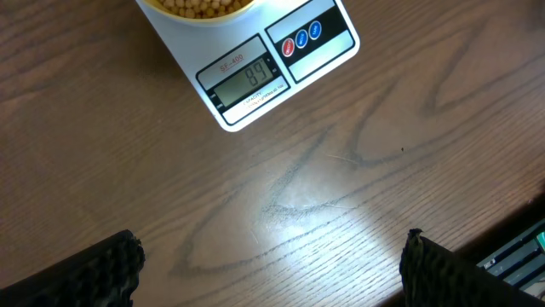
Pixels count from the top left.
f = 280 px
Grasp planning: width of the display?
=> 2.0 centimetres
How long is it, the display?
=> 5.1 centimetres
